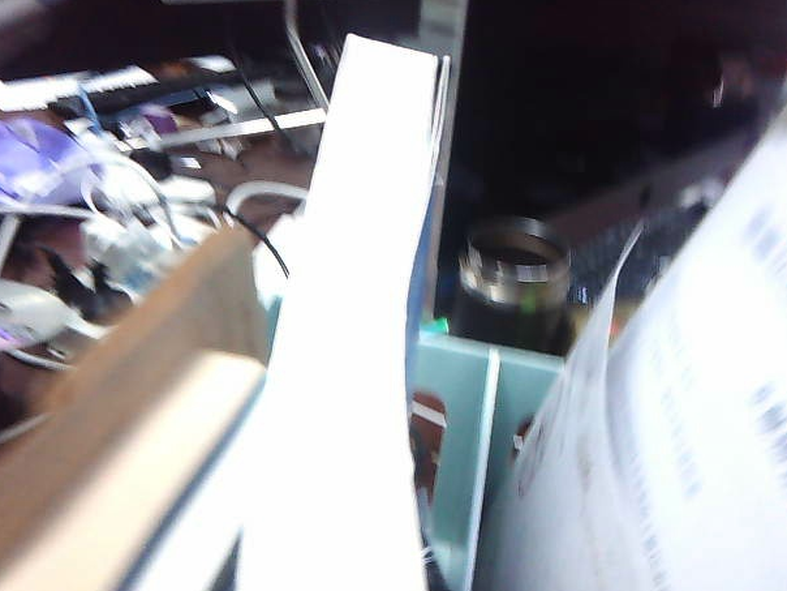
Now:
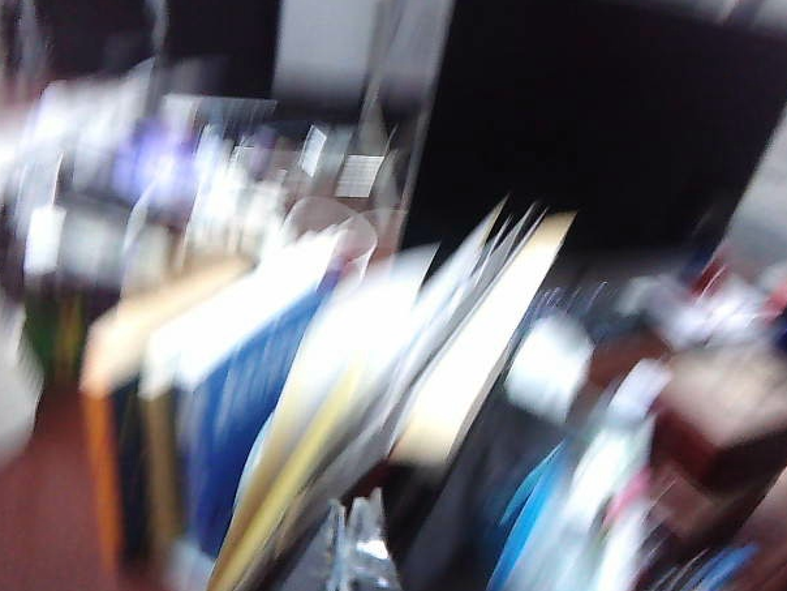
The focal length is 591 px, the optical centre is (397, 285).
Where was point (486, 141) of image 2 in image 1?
out of view
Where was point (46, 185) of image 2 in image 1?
out of view
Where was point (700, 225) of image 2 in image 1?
[758, 89]
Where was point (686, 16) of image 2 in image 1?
out of view
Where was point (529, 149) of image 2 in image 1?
[598, 3]
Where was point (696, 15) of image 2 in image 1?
out of view
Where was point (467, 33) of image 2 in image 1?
out of view
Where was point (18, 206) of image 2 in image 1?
out of view
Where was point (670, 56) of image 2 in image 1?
out of view
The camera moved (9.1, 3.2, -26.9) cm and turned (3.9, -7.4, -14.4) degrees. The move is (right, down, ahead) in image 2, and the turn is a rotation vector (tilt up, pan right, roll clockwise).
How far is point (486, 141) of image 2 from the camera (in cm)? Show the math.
In image 1: out of view, so can't triangulate
Depth by eye: about 65.6 cm
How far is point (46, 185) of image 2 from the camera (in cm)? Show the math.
In image 1: out of view, so can't triangulate
Depth by eye: about 63.0 cm
